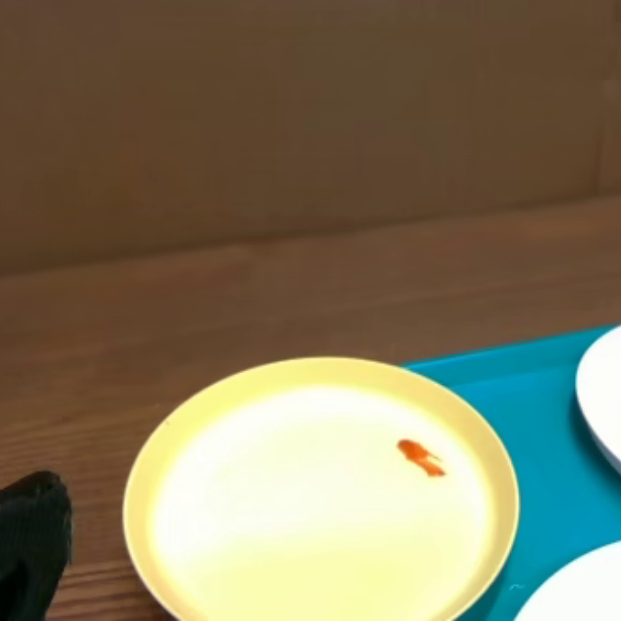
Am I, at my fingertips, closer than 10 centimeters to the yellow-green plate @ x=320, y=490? nope
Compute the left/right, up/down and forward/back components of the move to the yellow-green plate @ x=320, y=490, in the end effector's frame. 1.8 centimeters to the left / 15.4 centimeters down / 16.1 centimeters forward
